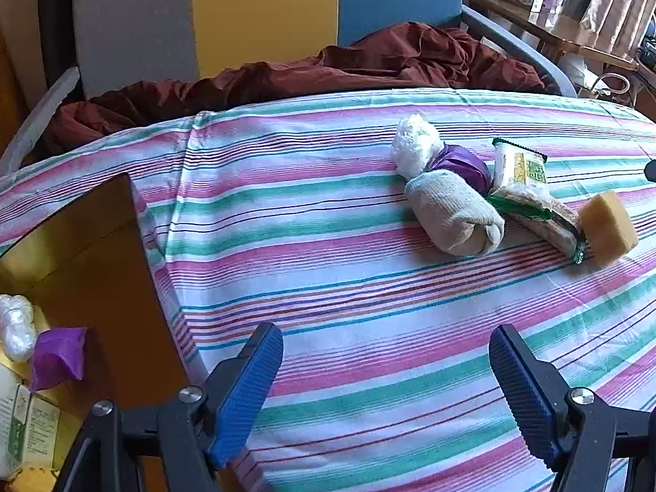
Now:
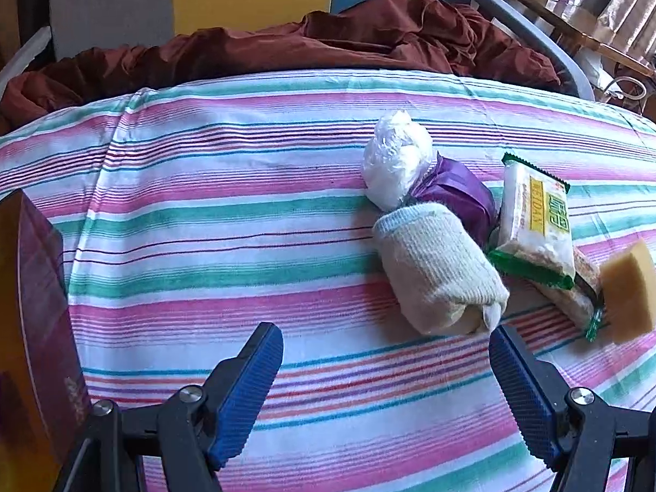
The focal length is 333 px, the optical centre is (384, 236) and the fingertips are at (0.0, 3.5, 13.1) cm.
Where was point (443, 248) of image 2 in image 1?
[454, 192]
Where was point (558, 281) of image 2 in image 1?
[540, 214]
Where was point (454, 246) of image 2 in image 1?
[461, 190]
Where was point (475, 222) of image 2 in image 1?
[475, 182]
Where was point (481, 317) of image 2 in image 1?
[486, 236]
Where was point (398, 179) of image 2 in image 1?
[418, 157]
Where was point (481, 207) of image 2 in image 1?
[479, 172]
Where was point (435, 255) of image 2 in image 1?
[449, 196]
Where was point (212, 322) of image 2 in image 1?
[295, 258]
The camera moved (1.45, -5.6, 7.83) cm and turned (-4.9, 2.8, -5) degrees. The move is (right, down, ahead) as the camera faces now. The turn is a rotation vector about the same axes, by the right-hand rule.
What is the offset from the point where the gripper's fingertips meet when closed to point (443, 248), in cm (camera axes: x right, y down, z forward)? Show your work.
In image 1: (454, 192)
Lens distortion: small
With the camera's turn undone = (454, 192) rotated by (4.9, -2.8, 5) degrees = (443, 169)
Parallax in y = 169 - 248 = -79 px
Pixels from centre = 169 - 236 = -67 px
Depth = (focal length * move down - pixels from centre * move ahead) / parallax = (333 * (-5.6) - (-67) * 7.83) / (-79) = (-1864.8 - (-524.61)) / (-79) = -1340.19 / (-79) = 17.0 cm
Right of the camera = (x - centre x) * depth / focal length = (443 - 384) * 17.0 / 333 = 3.0 cm
Down from the camera = (y - centre y) * depth / focal length = (248 - 236) * 17.0 / 333 = 0.6 cm
Offset = (right, down, depth) - fingertips = (3.0, 0.6, 17.0) - (0.0, 3.5, 13.1) = (3.0, -2.9, 3.9) cm
Is that point where the fingertips would close? no
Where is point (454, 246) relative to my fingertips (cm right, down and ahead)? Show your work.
In image 1: (461, 190)
Lens distortion: small
With the camera's turn undone = (461, 190) rotated by (4.9, -2.8, 5) degrees = (450, 167)
Parallax in y = 167 - 246 = -79 px
Pixels from centre = 167 - 236 = -69 px
Depth = (focal length * move down - pixels from centre * move ahead) / parallax = (333 * (-5.6) - (-69) * 7.83) / (-79) = (-1864.8 - (-540.27)) / (-79) = -1324.53 / (-79) = 16.8 cm
Right of the camera = (x - centre x) * depth / focal length = (454 - 384) * 16.8 / 333 = 3.5 cm
Down from the camera = (y - centre y) * depth / focal length = (246 - 236) * 16.8 / 333 = 0.5 cm
Offset = (right, down, depth) - fingertips = (3.5, 0.5, 16.8) - (0.0, 3.5, 13.1) = (3.5, -3.0, 3.7) cm
Is that point where the fingertips would close? no
